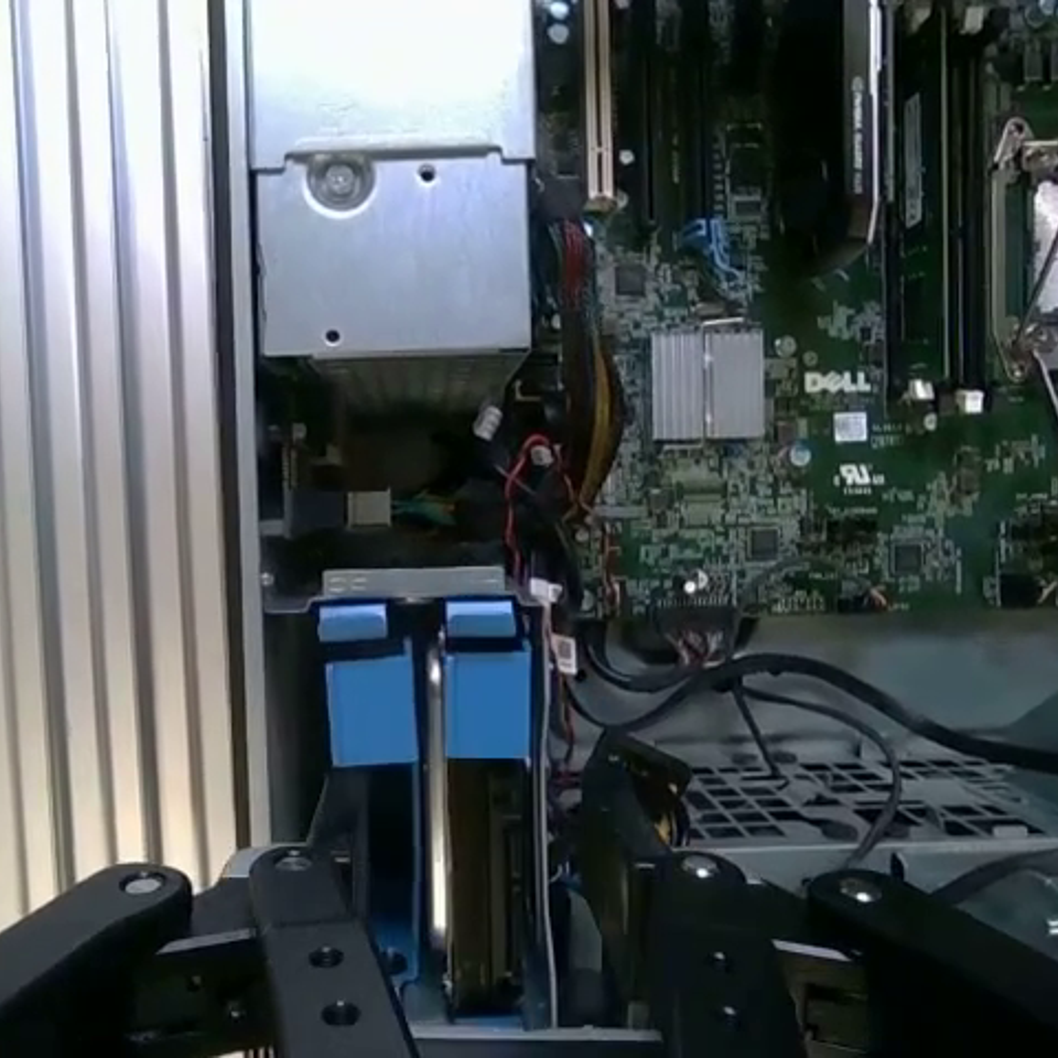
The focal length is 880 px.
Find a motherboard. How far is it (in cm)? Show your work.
Position in the image: (860, 435)
Edge pixels: (825, 80), (825, 609)
Apparent span = 609 - 80 = 529 px
Actual span ≈ 19.4 cm
Depth = focal length × actual span / apparent span = 880 × 19.4 / 529 = 32.3 cm
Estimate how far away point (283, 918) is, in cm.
10.0
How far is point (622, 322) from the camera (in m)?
0.344
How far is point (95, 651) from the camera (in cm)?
36.8
